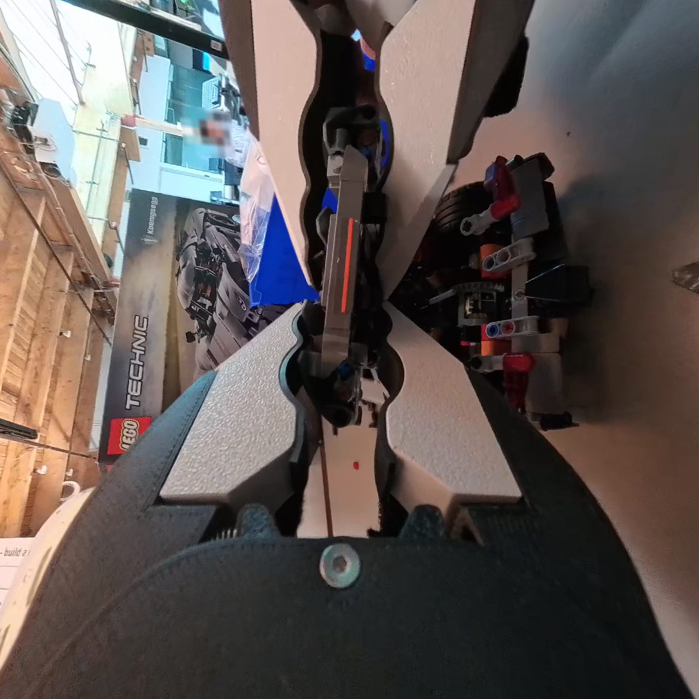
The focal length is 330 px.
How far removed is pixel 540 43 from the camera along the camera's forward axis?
173 mm

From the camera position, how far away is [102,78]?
4.614 meters

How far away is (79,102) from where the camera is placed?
14.842ft

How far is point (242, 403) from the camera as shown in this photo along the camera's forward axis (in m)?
0.083

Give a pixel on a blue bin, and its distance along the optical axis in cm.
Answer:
(278, 252), 36.1 cm

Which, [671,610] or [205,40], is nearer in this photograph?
[671,610]

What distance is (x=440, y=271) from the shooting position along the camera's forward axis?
175 millimetres

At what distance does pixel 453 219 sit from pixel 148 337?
399 millimetres

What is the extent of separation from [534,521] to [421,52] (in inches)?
4.77

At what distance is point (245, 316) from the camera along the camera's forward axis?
0.474 meters

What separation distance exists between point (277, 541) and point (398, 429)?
0.035 meters

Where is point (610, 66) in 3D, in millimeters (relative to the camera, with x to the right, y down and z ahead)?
(115, -126, 143)

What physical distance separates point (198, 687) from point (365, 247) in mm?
119

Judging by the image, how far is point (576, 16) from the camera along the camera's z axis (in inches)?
6.14

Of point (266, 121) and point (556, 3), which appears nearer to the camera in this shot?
point (266, 121)

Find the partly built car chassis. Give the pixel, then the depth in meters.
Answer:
[514,286], 0.148 meters

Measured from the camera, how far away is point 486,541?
2.25 inches

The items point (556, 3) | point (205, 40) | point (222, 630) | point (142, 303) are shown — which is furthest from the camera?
point (205, 40)

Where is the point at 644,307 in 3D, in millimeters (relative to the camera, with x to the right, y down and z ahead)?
(117, -17, 133)
